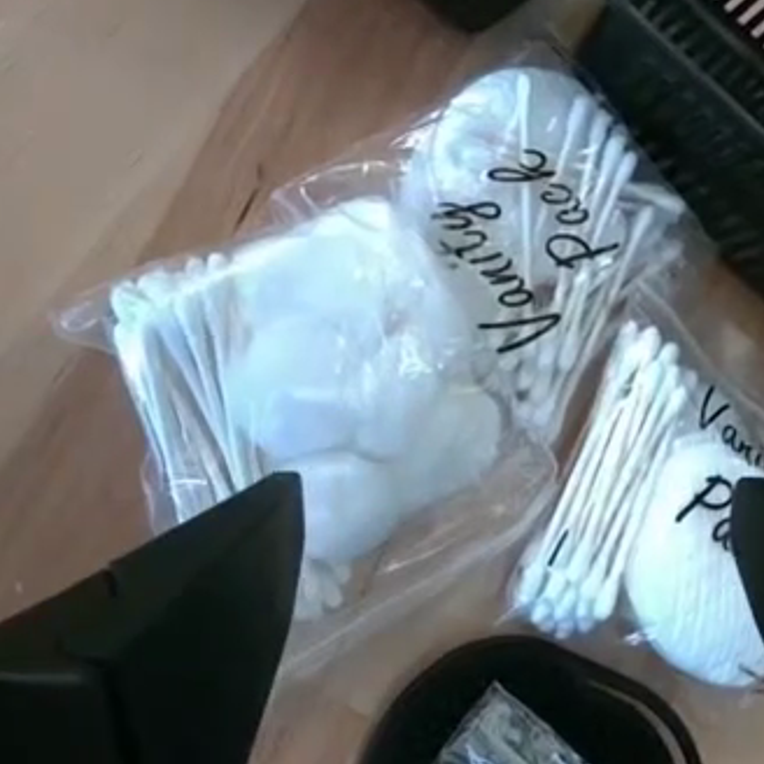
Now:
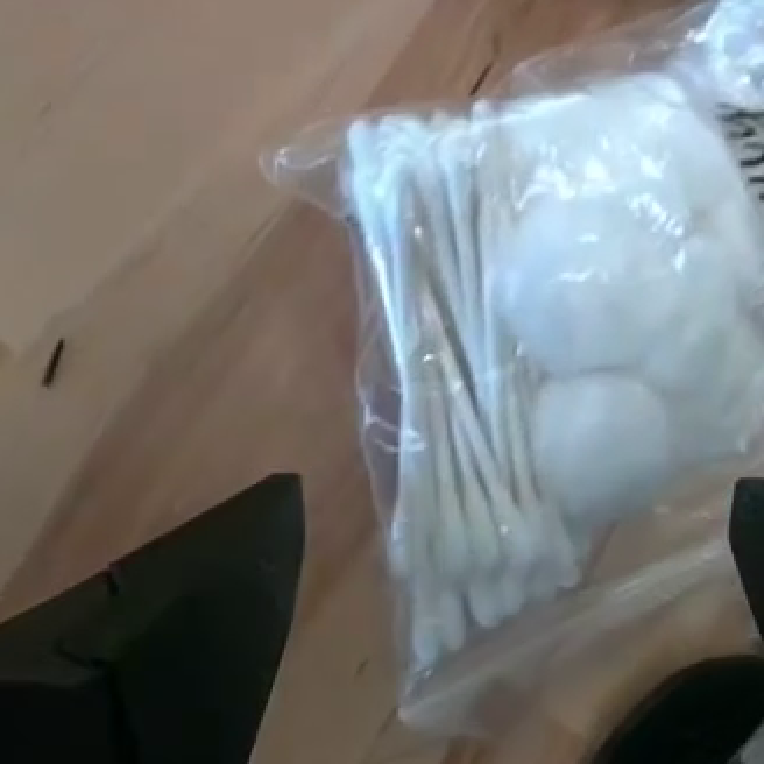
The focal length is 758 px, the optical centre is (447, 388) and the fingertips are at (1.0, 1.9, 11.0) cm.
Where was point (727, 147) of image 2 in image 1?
[434, 248]
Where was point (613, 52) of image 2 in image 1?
[349, 171]
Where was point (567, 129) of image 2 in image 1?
[277, 271]
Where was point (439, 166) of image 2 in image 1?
[176, 319]
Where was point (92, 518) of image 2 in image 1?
out of view
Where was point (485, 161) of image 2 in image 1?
[216, 307]
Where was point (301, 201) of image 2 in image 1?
[88, 347]
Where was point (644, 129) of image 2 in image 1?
[343, 258]
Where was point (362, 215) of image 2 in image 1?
[125, 362]
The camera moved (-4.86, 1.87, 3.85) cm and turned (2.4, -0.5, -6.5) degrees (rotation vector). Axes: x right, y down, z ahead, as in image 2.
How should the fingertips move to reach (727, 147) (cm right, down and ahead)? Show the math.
Same point in image 1: (434, 248)
Lens distortion: small
With the camera's turn undone = (434, 248) rotated by (-2.4, 0.5, 6.5) degrees = (455, 280)
Disparity in x = 455 - 727 = -272 px
Pixels from centre = 455 - 447 = 8 px
Depth = (focal length * move right - pixels from centre * move ahead) / disparity = (758 * (-4.86) - 8 * 3.85) / (-272) = (-3683.88 - 30.8) / (-272) = -3714.68 / (-272) = 13.7 cm
Right of the camera = (x - centre x) * depth / focal length = (727 - 447) * 13.7 / 758 = 5.1 cm
Down from the camera = (y - centre y) * depth / focal length = (147 - 388) * 13.7 / 758 = -4.4 cm
Offset = (right, down, depth) - fingertips = (5.1, -4.4, 13.7) - (1.0, 1.9, 11.0) = (4.1, -6.3, 2.7) cm
Between the fingers? no
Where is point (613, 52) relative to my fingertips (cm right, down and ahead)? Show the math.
Same point in image 1: (349, 171)
Lens distortion: small
With the camera's turn undone = (349, 171) rotated by (-2.4, 0.5, 6.5) degrees = (380, 196)
Disparity in x = 380 - 613 = -233 px
Pixels from centre = 380 - 447 = -67 px
Depth = (focal length * move right - pixels from centre * move ahead) / disparity = (758 * (-4.86) - (-67) * 3.85) / (-233) = (-3683.88 - (-257.95)) / (-233) = -3425.93 / (-233) = 14.7 cm
Right of the camera = (x - centre x) * depth / focal length = (613 - 447) * 14.7 / 758 = 3.2 cm
Down from the camera = (y - centre y) * depth / focal length = (52 - 388) * 14.7 / 758 = -6.5 cm
Offset = (right, down, depth) - fingertips = (3.2, -6.5, 14.7) - (1.0, 1.9, 11.0) = (2.2, -8.4, 3.7) cm
Between the fingers? no
